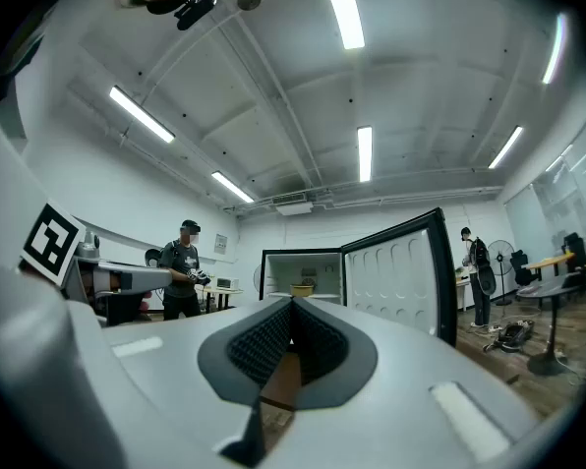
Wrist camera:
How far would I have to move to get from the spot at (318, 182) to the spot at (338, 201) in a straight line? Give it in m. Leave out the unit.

0.72

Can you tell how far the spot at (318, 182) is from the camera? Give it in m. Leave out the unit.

3.63

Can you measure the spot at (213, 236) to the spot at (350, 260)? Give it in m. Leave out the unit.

4.29

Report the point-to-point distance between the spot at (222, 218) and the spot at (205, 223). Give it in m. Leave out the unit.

0.63

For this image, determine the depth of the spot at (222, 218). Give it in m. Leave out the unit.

4.35

